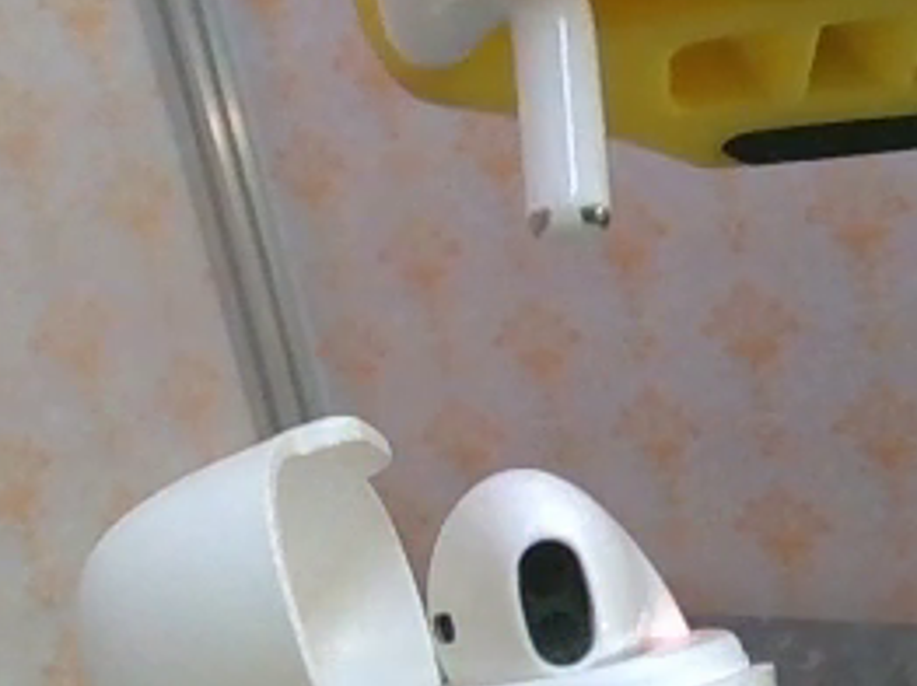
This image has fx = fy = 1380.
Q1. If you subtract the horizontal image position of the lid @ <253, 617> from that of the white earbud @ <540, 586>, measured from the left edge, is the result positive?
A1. Yes

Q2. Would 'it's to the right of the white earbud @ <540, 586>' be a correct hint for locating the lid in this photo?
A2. No

